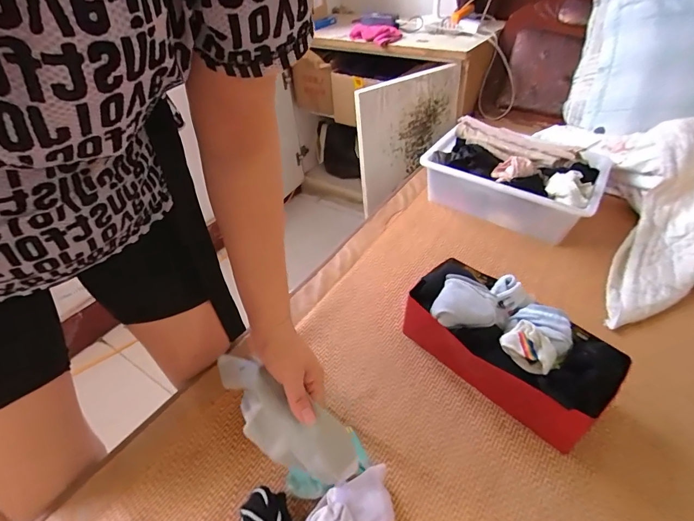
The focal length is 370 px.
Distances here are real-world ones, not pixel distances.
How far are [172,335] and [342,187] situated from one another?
1228 mm

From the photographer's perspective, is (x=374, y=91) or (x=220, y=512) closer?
(x=220, y=512)

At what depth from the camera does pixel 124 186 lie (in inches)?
14.49

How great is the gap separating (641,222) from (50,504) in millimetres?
1052

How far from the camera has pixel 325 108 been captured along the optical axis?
1432 millimetres

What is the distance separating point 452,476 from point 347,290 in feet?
1.13

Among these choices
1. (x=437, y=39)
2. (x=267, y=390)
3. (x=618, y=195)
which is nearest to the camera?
(x=267, y=390)

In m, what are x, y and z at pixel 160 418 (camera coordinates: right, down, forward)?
(-0.265, 0.225, 0.532)

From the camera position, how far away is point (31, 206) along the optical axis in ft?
0.98

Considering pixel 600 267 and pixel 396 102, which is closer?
pixel 600 267

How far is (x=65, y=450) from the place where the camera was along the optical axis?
18.50 inches

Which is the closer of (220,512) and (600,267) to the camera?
(220,512)

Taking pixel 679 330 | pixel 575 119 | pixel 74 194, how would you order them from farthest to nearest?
pixel 575 119, pixel 679 330, pixel 74 194

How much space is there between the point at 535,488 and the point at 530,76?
3.858ft

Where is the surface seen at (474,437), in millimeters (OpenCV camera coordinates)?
(171, 238, 503)

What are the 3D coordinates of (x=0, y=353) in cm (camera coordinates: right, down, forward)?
(-42.6, 11.4, 45.9)

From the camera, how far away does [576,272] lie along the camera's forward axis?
710 mm

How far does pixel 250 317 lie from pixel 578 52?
1202mm

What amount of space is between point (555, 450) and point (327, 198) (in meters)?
1.40

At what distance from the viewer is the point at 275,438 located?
15.90 inches

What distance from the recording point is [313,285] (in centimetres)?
72.7

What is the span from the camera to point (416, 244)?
31.82 inches

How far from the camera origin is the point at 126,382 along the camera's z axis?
114.3cm
